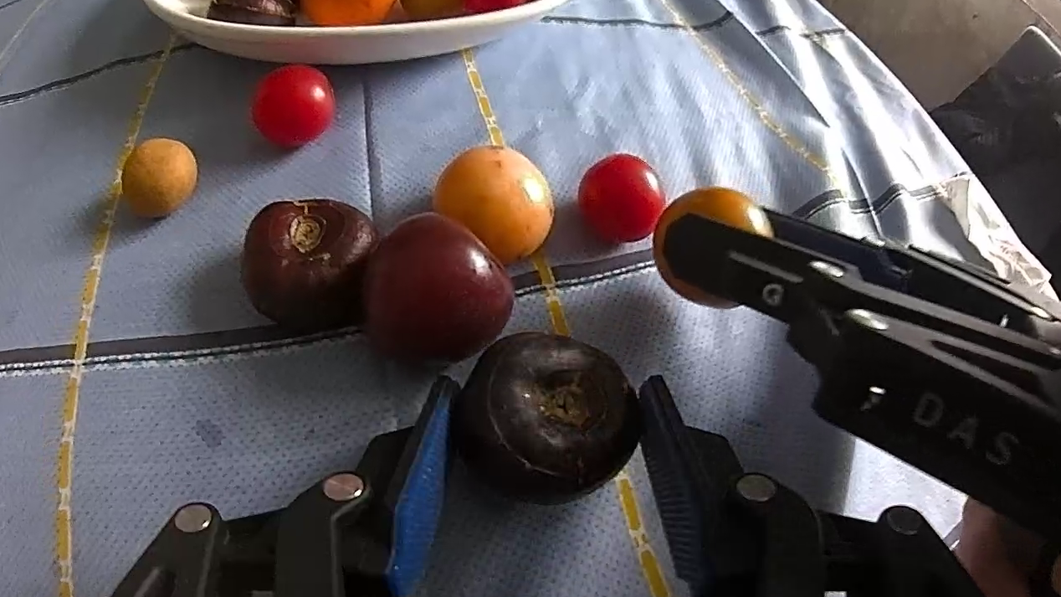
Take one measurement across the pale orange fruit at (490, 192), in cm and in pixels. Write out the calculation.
Real size ≈ 3.8 cm
Endpoints: (450, 161), (547, 236)
Size in the image = √((547 - 450)² + (236 - 161)²) = 123 px
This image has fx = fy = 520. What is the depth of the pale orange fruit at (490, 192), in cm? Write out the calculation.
Distance from the camera = focal length × real size / size in the image = 520 × 3.8 / 123 = 16.1 cm
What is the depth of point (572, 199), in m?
0.193
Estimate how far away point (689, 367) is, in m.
0.162
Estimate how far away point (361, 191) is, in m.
0.172
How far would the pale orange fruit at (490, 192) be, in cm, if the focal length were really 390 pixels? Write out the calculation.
Distance from the camera = focal length × real size / size in the image = 390 × 3.8 / 123 = 12.0 cm
